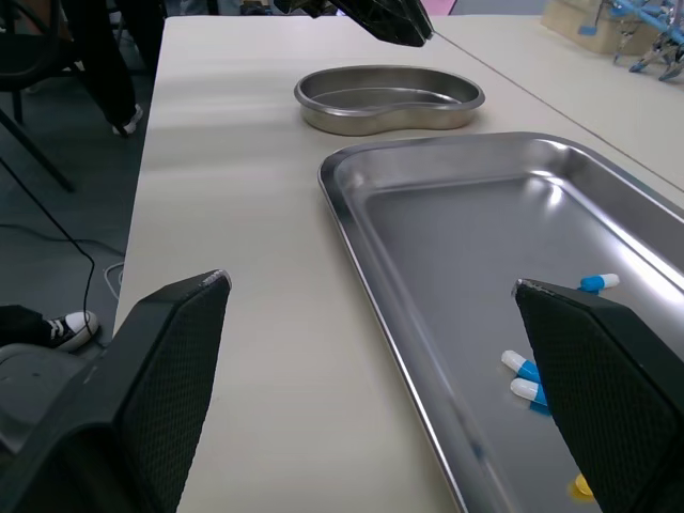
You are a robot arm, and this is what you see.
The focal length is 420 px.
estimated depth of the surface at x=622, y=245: 27 cm
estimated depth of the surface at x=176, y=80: 43 cm
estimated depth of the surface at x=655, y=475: 6 cm
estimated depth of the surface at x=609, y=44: 60 cm
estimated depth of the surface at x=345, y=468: 16 cm
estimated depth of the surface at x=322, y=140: 35 cm
